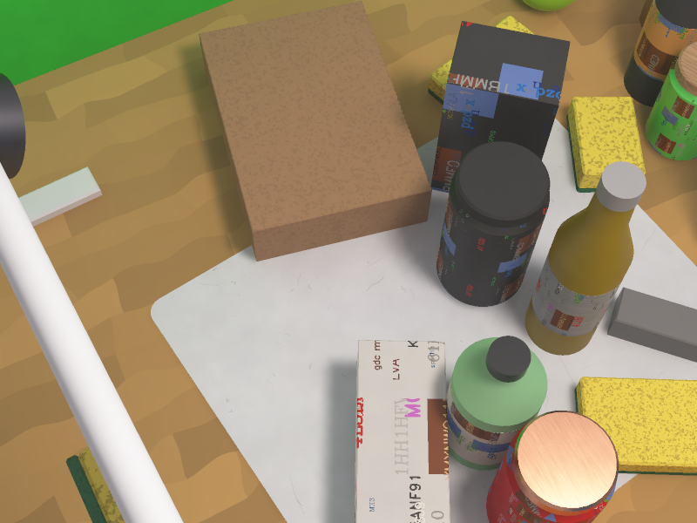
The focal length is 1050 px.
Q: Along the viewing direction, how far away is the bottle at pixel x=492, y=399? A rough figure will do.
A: 74 cm
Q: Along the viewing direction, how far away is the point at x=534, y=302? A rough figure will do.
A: 87 cm
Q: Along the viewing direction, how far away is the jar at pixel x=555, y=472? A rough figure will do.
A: 71 cm
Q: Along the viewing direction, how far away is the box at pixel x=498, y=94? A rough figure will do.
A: 83 cm
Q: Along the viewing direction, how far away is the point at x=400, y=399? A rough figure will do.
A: 80 cm
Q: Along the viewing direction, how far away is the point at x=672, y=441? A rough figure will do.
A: 83 cm
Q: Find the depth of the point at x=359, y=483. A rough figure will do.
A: 77 cm
